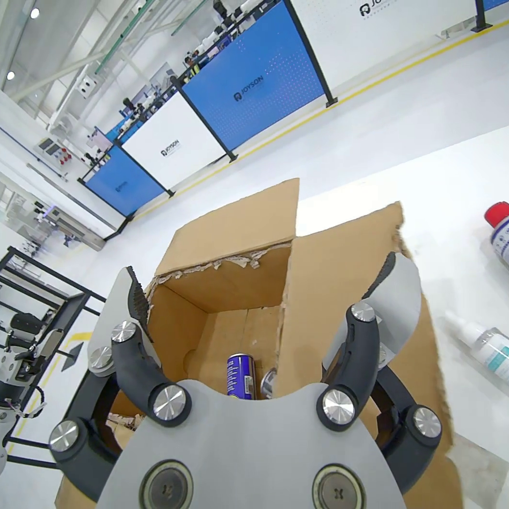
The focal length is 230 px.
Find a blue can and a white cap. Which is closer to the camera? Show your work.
Blue can: pixel (241, 374), depth ≈ 35.7 cm
White cap: pixel (465, 329), depth ≈ 24.5 cm
Compare the depths: 24.5 < 35.7
Answer: white cap
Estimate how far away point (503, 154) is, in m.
0.352
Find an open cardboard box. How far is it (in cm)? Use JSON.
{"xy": [342, 250], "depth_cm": 24.2}
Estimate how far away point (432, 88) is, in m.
1.735
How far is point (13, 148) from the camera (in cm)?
319.6
